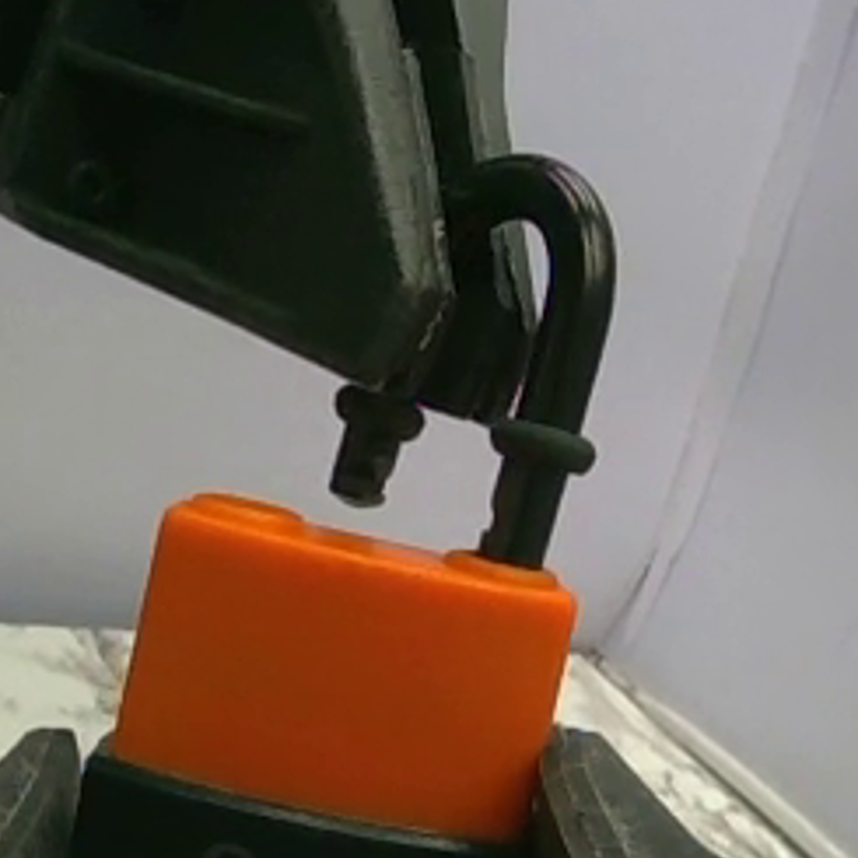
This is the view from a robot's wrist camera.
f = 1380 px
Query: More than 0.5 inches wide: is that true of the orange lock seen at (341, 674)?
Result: Yes
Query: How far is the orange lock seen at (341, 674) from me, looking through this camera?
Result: 13.0 centimetres
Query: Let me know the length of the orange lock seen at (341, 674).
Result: 4.0 centimetres
